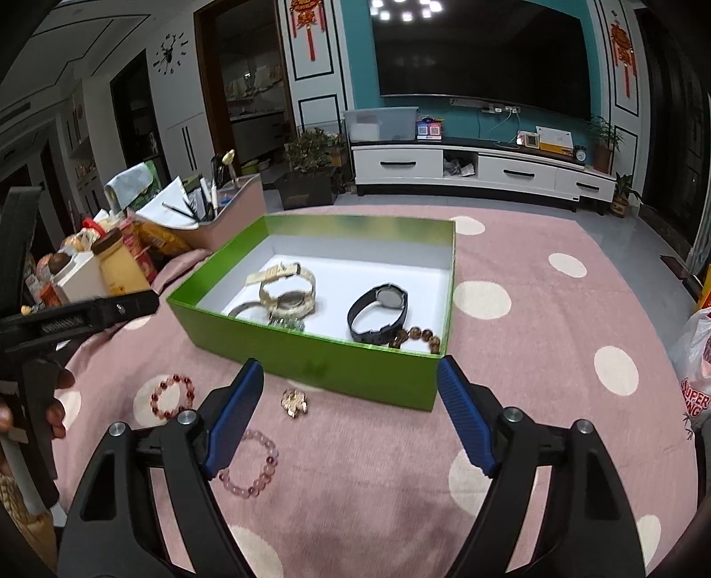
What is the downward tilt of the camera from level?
38°
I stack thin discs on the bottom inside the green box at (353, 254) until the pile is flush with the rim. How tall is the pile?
70 millimeters
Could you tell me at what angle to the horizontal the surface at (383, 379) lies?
90°
